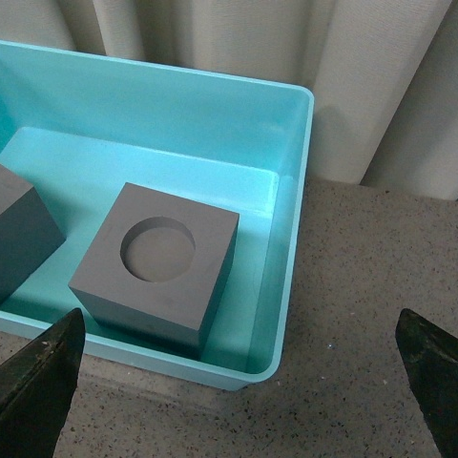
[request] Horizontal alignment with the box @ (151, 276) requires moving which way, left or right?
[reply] Left
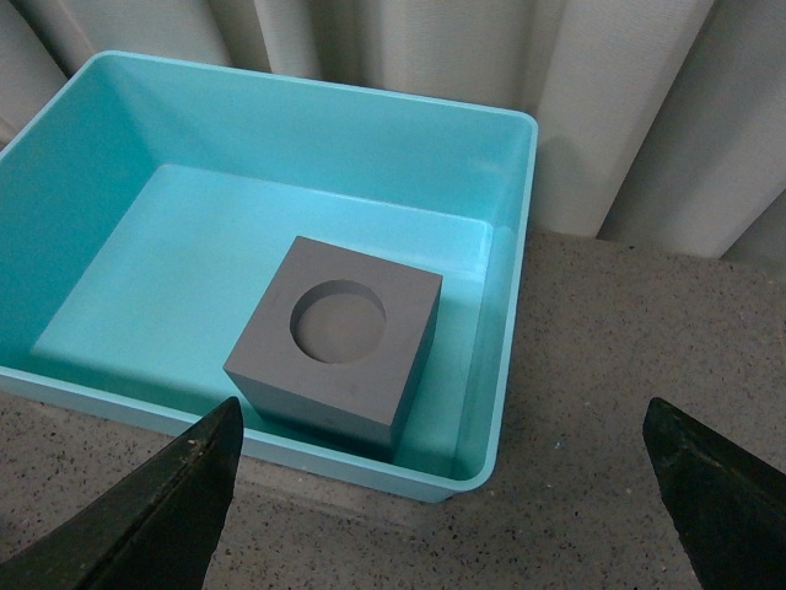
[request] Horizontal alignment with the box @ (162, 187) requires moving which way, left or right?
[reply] Left
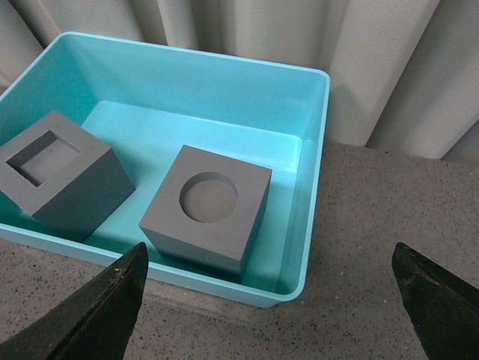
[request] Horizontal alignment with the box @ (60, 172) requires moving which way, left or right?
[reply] Left
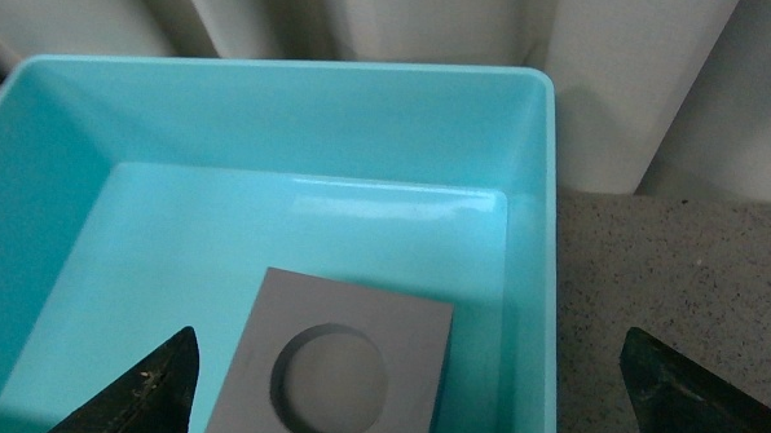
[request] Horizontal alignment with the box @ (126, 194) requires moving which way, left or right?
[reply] Left
